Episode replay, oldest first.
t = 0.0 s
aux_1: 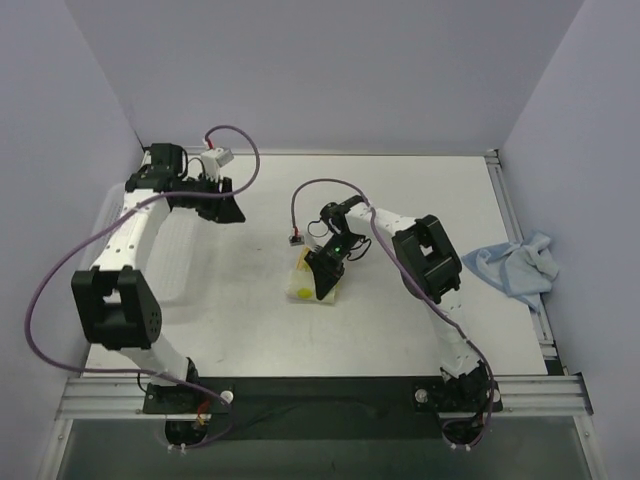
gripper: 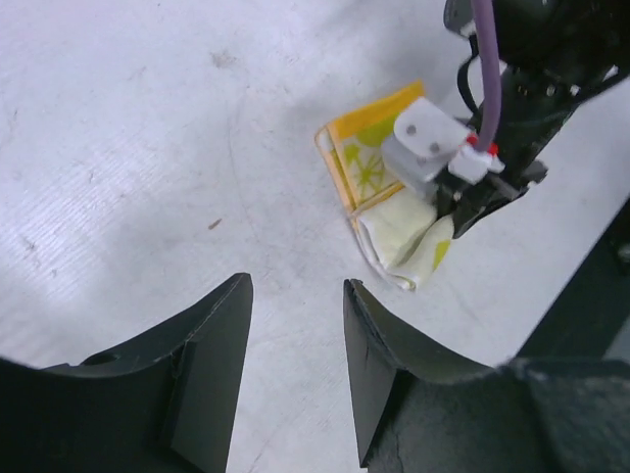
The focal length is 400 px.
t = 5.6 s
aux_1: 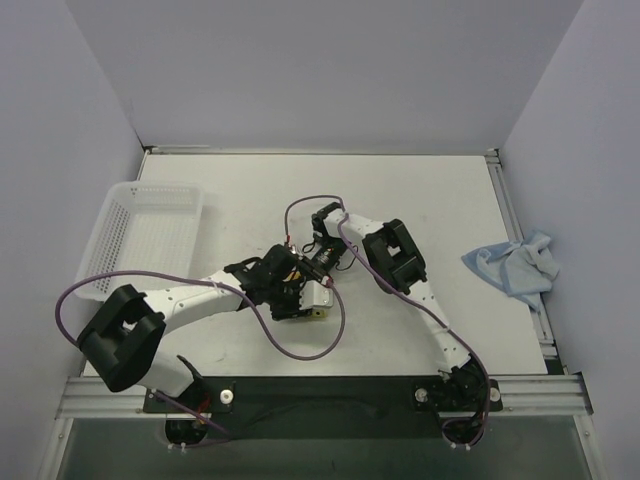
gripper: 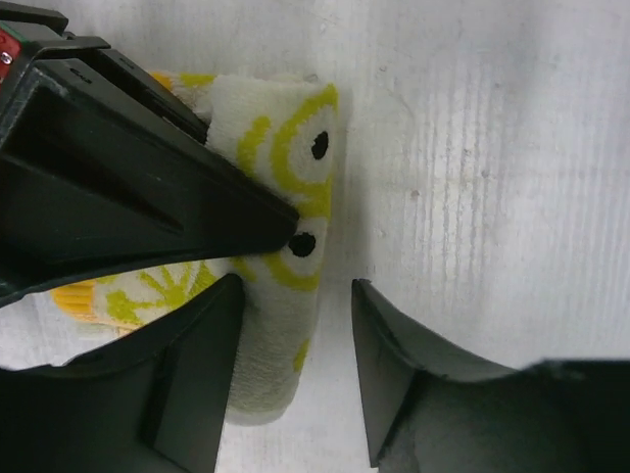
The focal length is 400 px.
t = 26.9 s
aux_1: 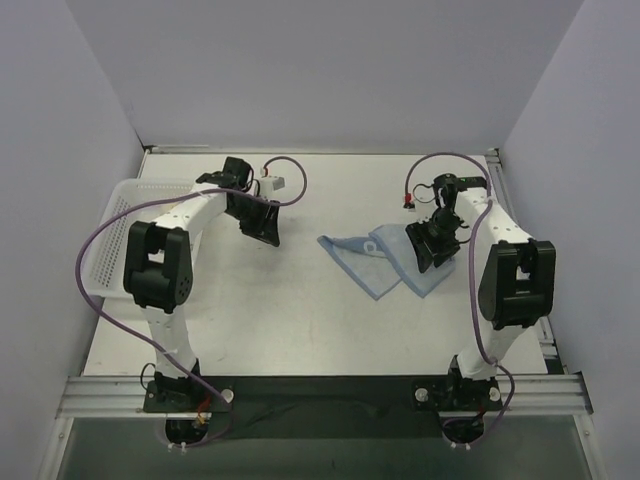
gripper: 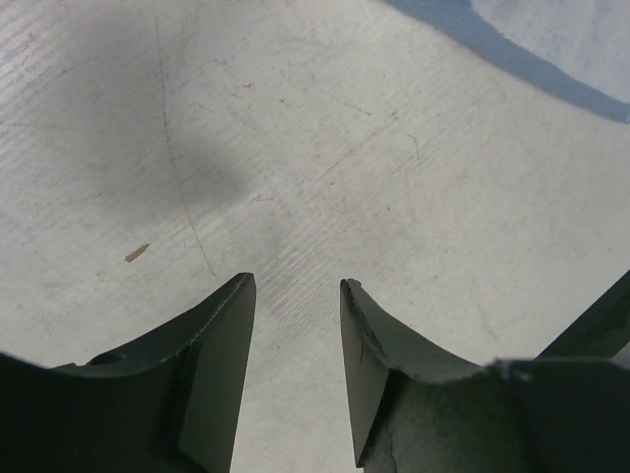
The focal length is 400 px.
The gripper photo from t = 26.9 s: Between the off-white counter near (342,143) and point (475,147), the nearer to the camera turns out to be the off-white counter near (342,143).
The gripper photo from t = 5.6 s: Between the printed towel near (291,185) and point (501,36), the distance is 0.092m.
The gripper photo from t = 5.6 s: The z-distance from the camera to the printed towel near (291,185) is 0.137m.
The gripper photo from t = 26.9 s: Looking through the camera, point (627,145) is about 0.322m away.
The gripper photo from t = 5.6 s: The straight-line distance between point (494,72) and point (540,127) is 0.027m.
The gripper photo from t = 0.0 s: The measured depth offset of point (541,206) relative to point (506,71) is 0.210m.
